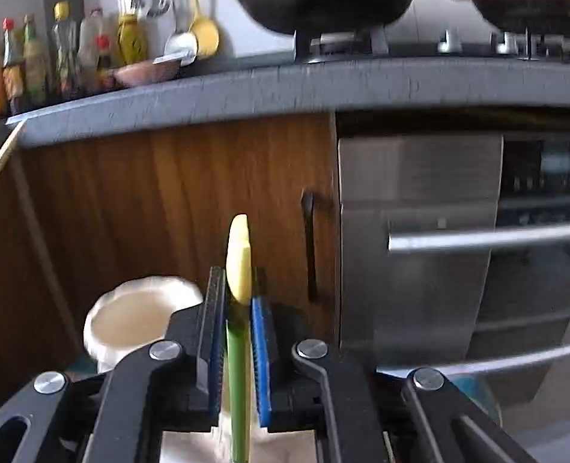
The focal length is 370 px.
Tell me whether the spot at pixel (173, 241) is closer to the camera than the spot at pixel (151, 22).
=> Yep
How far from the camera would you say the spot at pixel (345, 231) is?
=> In this image, the depth of the spot at pixel (345, 231) is roughly 44.2 cm.
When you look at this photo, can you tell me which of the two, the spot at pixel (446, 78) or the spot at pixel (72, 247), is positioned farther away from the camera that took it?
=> Of the spot at pixel (446, 78) and the spot at pixel (72, 247), the more distant from the viewpoint is the spot at pixel (72, 247).
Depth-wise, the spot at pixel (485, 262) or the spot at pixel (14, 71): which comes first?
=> Between the spot at pixel (485, 262) and the spot at pixel (14, 71), the one closer to the camera is the spot at pixel (485, 262).
